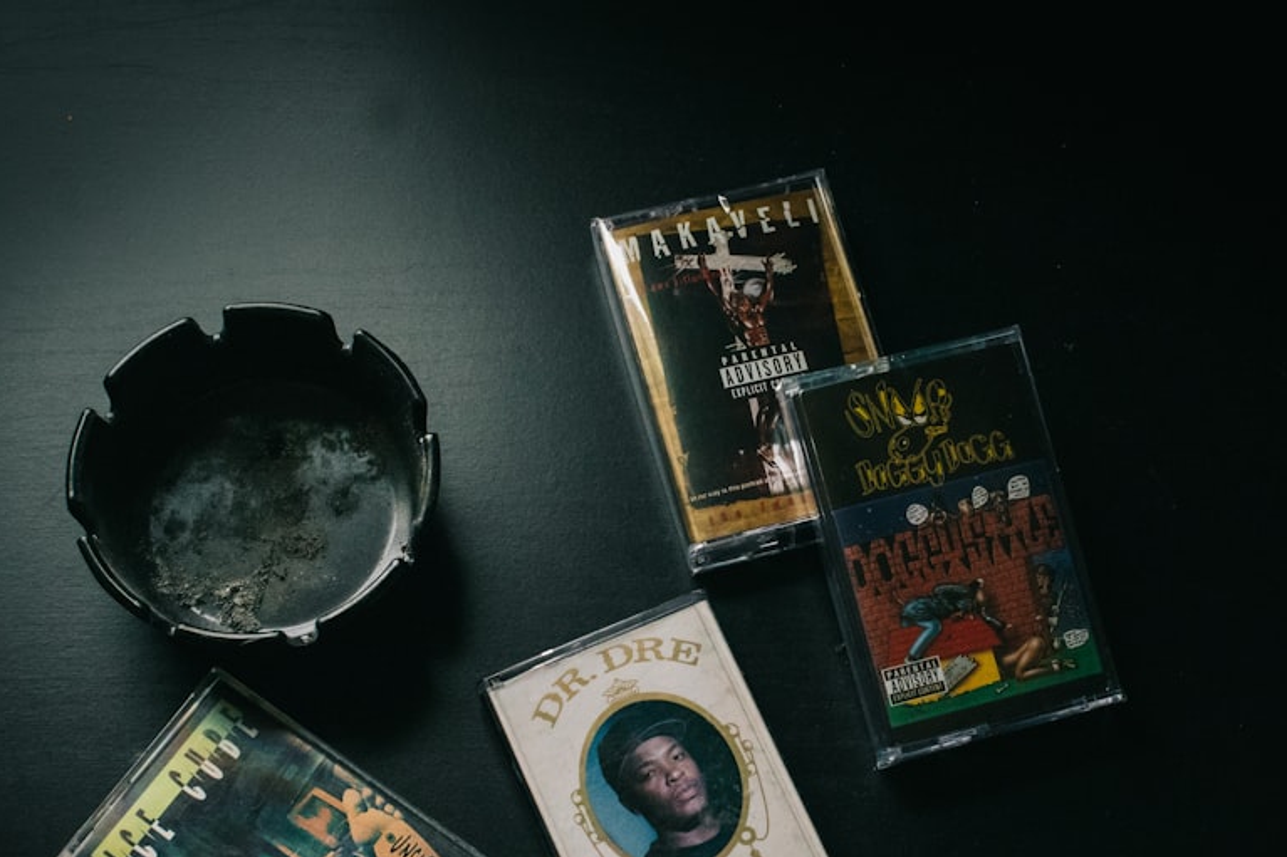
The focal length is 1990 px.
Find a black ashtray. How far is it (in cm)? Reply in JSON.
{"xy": [254, 475], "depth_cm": 52.6}
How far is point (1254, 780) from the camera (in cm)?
55.2
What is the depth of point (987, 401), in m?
0.54
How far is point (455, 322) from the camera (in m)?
0.55
